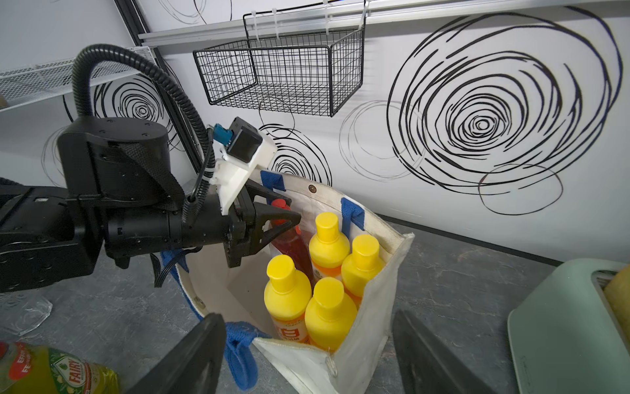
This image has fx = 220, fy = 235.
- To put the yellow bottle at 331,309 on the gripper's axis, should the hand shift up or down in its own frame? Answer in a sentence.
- You'd move down.
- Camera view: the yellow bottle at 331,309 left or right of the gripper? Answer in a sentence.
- The answer is right.
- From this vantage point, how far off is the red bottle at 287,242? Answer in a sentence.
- That's 12.6 in.
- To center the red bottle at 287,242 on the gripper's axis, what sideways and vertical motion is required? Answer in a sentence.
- Go 1.3 in left and 4.4 in down.
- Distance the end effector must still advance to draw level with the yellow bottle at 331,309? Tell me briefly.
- Approx. 2.6 in.
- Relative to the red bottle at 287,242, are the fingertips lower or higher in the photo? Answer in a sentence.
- In the photo, the fingertips appear lower than the red bottle at 287,242.
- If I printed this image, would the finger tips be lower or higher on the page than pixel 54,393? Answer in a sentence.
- In the image, the finger tips appear higher than pixel 54,393.
